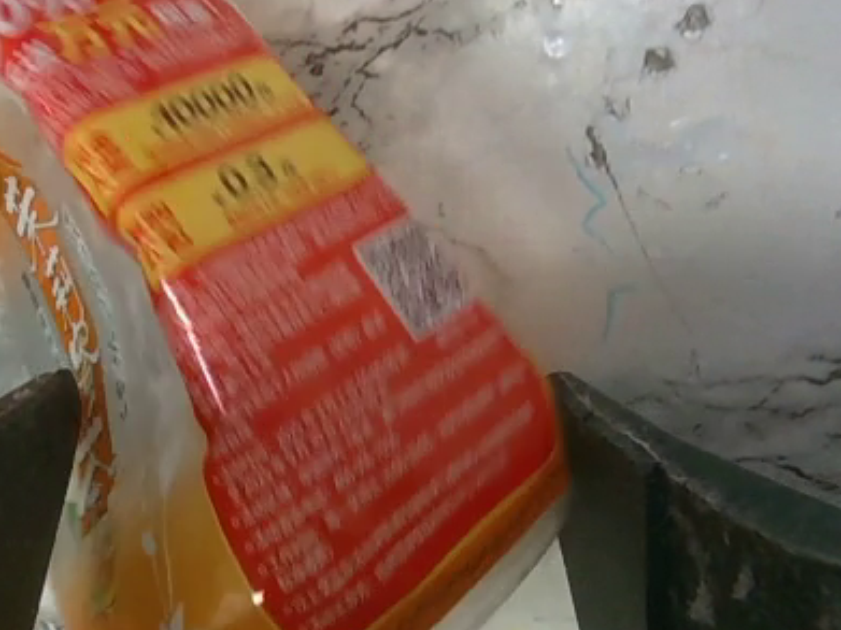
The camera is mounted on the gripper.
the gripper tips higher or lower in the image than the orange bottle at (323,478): higher
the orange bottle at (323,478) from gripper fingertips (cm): 4.6
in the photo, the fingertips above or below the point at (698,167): below
